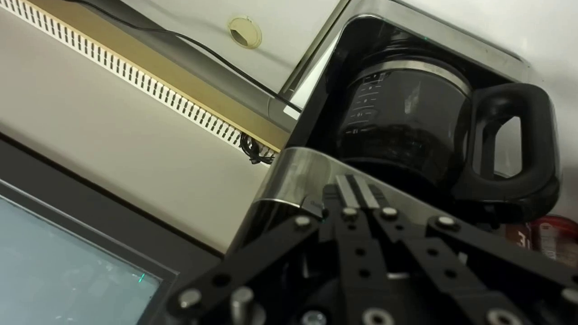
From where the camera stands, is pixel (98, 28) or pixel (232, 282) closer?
pixel (232, 282)
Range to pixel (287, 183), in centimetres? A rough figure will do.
around 21cm
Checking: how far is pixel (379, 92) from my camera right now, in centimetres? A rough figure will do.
around 32cm
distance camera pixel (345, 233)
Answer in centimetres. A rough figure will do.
around 11cm
